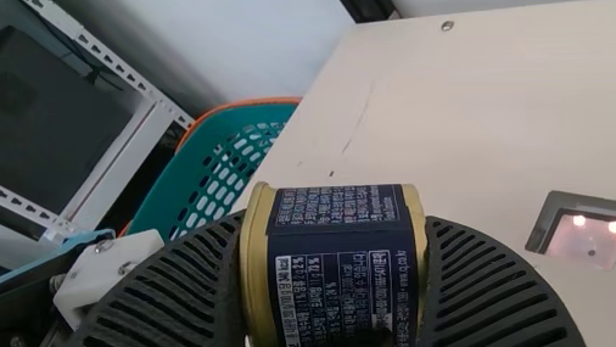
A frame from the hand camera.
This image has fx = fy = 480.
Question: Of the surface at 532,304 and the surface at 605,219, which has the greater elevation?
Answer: surface at 532,304

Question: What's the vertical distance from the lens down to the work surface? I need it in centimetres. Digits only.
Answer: 30.9

